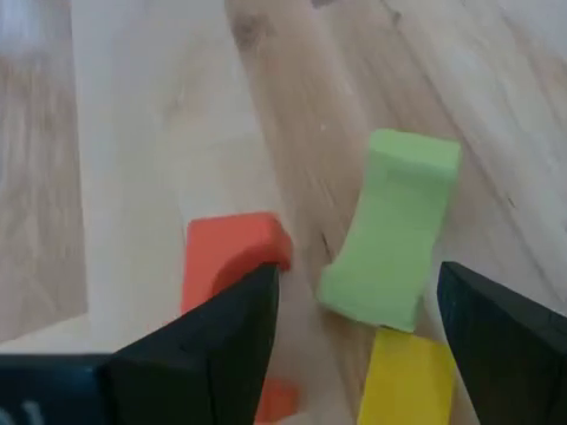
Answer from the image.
The camera is separated from the green block at 392,227 by 12cm.
The camera is separated from the red block at 232,260 by 12cm.
The camera is separated from pixel 318,229 by 15cm.
The camera is separated from the yellow block at 408,376 by 11cm.
The camera is separated from pixel 294,66 by 18cm.
The camera is separated from pixel 385,272 by 11cm.
The z-distance from the camera to pixel 383,65 is 17cm.
